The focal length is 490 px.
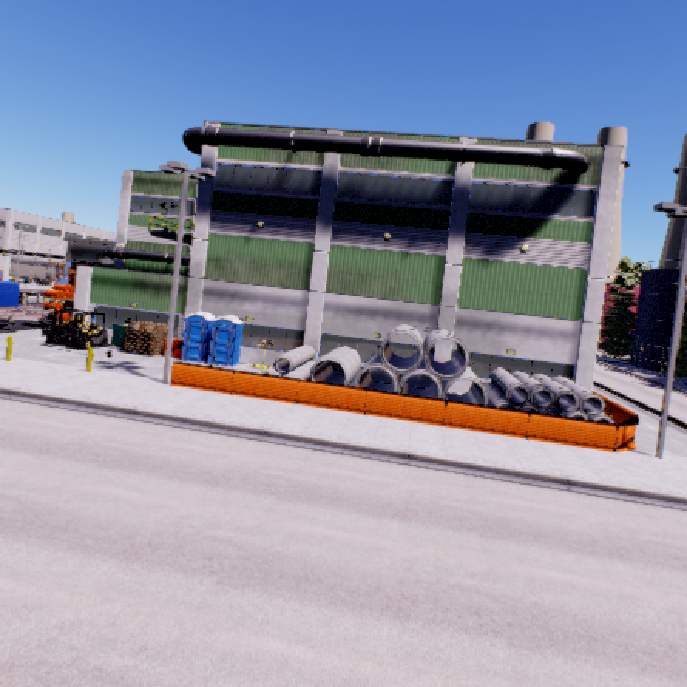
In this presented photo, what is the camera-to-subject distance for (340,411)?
21483 millimetres

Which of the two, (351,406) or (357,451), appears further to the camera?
(351,406)

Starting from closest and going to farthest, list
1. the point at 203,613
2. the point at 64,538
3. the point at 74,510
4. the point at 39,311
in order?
1. the point at 203,613
2. the point at 64,538
3. the point at 74,510
4. the point at 39,311

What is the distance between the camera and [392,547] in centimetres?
1108

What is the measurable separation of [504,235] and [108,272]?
2546cm

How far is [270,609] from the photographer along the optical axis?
28.1 ft

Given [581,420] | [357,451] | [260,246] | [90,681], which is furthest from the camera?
[260,246]

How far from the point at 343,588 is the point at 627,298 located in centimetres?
7437

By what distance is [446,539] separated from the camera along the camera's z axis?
11.7m

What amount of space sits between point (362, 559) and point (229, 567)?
2.66 metres

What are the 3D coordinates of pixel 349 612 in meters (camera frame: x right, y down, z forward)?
(0.10, 4.49, 8.74)

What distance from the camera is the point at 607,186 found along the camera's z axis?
27398 millimetres

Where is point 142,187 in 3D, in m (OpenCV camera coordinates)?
(-20.27, -15.88, 48.50)

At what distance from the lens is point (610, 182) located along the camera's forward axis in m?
27.4

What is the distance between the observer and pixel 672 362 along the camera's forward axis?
19.5 meters

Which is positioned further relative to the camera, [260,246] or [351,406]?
[260,246]

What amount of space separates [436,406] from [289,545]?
11507mm

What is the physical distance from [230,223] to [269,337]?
7723 millimetres

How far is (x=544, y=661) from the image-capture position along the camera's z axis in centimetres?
814

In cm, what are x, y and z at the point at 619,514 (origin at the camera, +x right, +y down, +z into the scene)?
(776, 475, 1442)

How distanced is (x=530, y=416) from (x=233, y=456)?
39.3 ft

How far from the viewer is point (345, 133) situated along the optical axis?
29.5 metres

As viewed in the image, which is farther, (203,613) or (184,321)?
(184,321)
